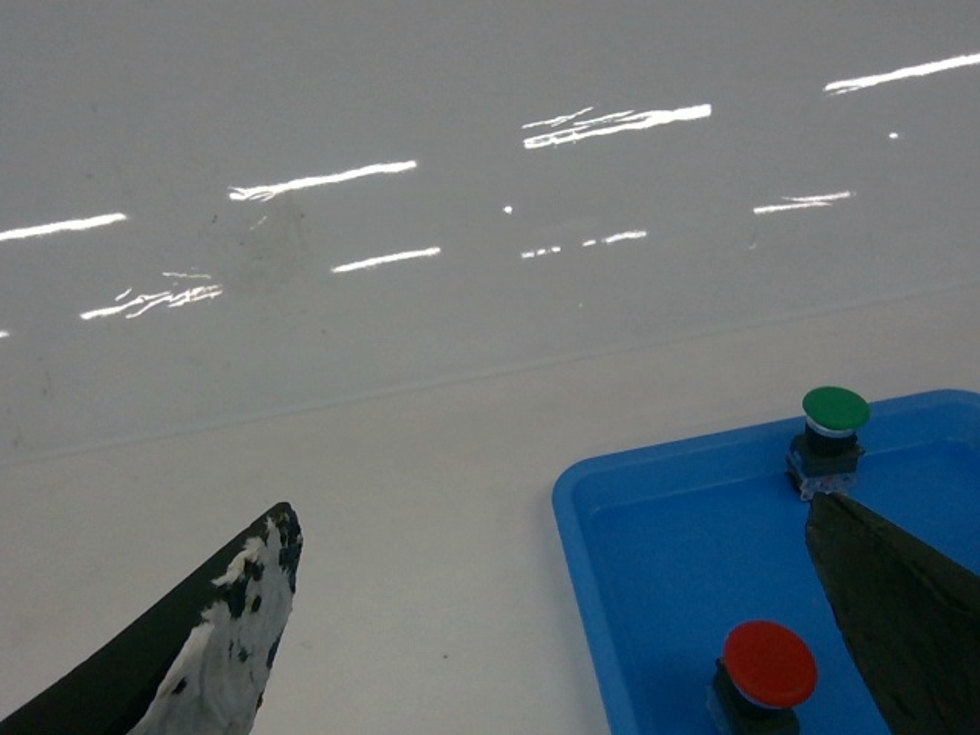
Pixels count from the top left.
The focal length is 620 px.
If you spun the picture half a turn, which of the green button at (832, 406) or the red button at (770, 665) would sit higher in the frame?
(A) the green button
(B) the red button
B

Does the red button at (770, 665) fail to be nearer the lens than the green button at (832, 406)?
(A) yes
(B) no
B

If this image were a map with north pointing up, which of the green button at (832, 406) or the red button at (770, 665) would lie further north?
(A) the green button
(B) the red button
A

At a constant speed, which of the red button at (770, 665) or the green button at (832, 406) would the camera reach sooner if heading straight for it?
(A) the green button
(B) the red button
B

